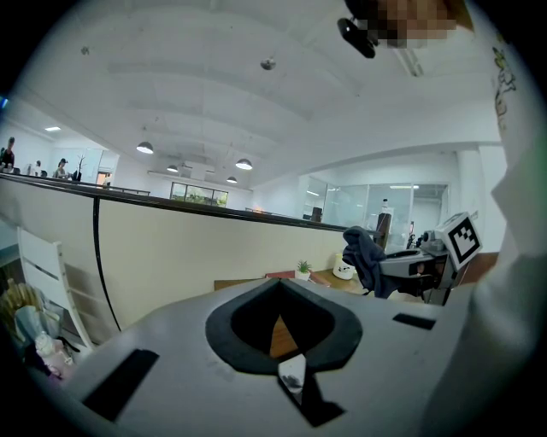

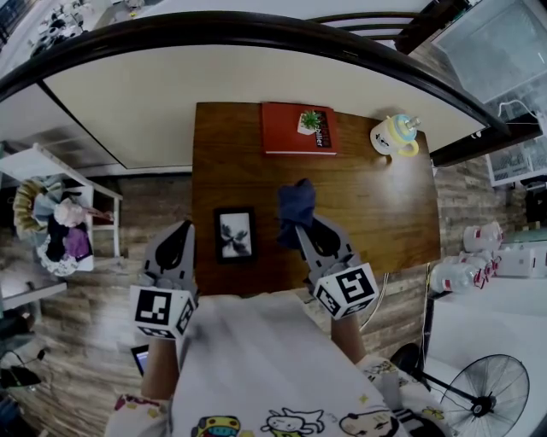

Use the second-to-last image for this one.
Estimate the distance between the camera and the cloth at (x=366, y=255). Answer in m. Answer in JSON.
{"result_m": 0.20}

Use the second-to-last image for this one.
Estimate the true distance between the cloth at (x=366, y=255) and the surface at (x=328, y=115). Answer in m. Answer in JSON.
{"result_m": 3.34}

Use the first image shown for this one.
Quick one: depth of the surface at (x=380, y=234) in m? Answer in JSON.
{"result_m": 1.28}

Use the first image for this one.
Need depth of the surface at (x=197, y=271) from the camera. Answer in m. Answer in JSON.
{"result_m": 0.42}

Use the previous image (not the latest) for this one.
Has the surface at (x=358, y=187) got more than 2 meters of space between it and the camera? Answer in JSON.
{"result": true}

